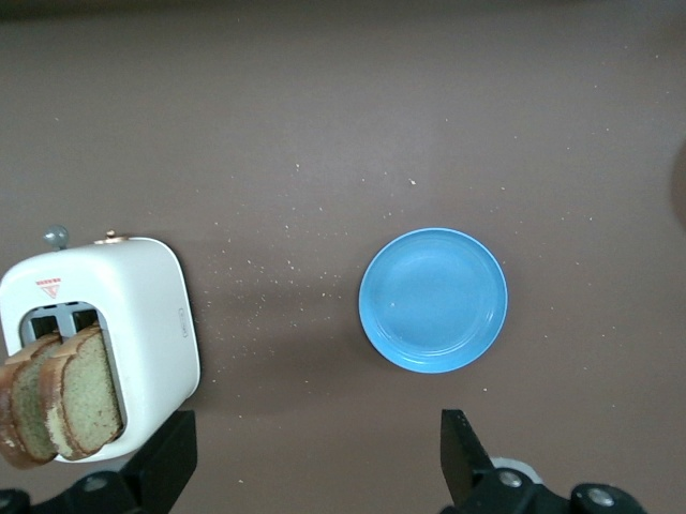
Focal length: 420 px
From the image, the width of the blue plate is estimated at 19.9 cm.
A straight line from the blue plate at (433, 301) to the white toaster at (140, 321) would be 36.0 cm long.
